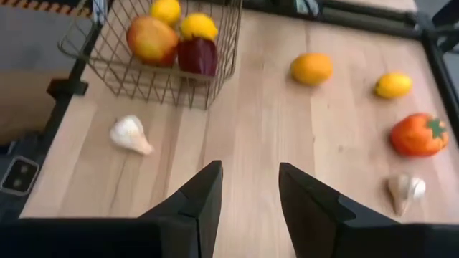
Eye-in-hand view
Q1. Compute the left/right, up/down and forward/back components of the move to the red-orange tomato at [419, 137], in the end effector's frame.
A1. In the end effector's own frame, reaching the red-orange tomato at [419, 137] takes a move of 30.3 cm right, 9.0 cm down and 25.9 cm forward.

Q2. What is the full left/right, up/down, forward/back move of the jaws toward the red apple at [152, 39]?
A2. The move is 14.0 cm left, 6.3 cm up and 30.7 cm forward.

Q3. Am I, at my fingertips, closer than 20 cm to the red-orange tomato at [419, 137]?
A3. no

